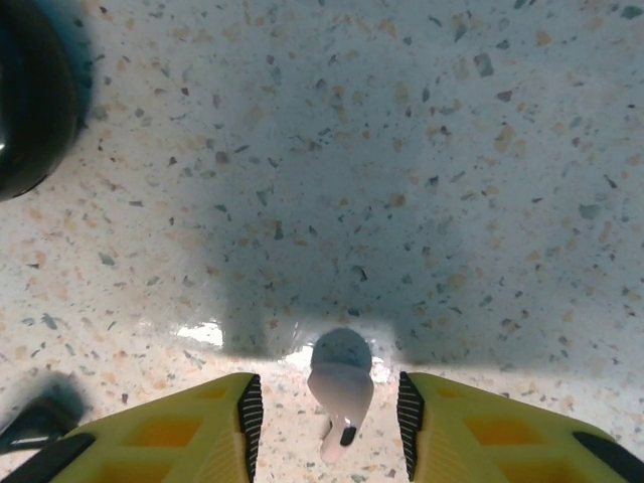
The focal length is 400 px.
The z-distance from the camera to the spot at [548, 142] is 8.4 cm.
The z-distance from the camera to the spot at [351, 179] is 8.9 cm.
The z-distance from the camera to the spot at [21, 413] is 10.6 cm.
